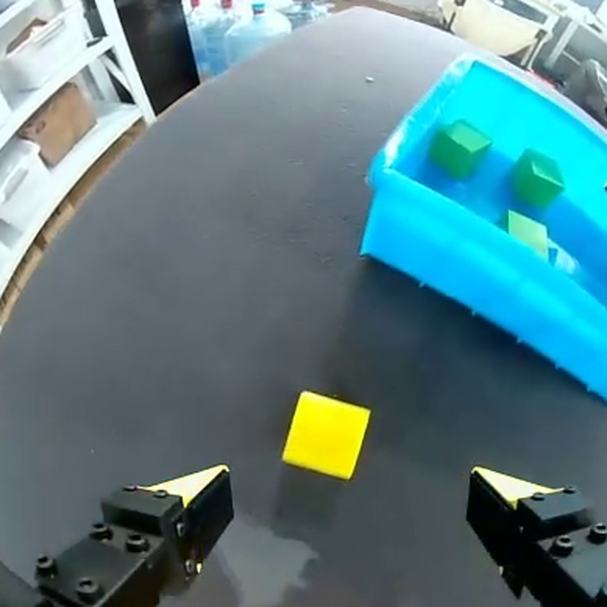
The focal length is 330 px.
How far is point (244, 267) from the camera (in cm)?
17.6
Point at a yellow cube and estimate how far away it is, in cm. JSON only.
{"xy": [326, 434], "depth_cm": 13.5}
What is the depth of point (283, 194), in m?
0.189
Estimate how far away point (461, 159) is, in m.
0.183
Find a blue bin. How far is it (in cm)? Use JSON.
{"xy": [490, 276], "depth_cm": 14.0}
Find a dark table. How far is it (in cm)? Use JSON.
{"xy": [147, 284], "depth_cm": 16.7}
